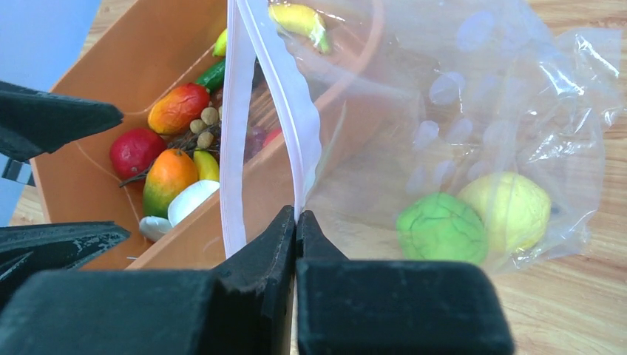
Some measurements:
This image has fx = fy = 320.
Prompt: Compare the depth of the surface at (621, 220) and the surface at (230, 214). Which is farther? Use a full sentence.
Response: Seen from the camera, of the surface at (621, 220) and the surface at (230, 214) the further one is the surface at (621, 220).

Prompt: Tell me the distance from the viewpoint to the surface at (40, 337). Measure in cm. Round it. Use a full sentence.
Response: In this image, the depth of the surface at (40, 337) is roughly 3 cm.

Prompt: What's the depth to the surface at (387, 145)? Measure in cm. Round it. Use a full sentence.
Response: The range from the camera to the surface at (387, 145) is 35 cm.

